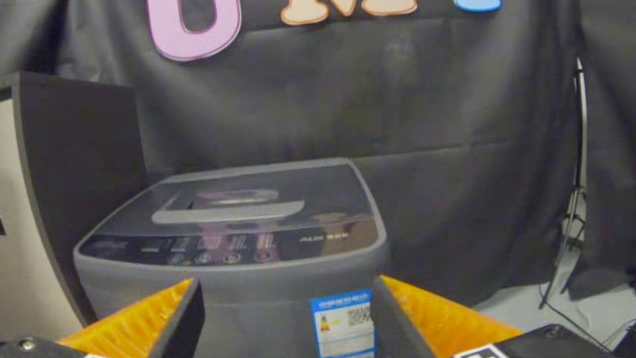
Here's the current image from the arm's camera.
Give the depth of point [446, 49] relative to the camera. -> 679 mm
So how far away from us is point [331, 130] in this picture? -> 724 mm
Tell me the distance between point [293, 97] and point [331, 130]. -> 115 mm
Depth to point [350, 80], please. -> 695 mm
How far from the camera would you say point [549, 96] is? -> 705 mm
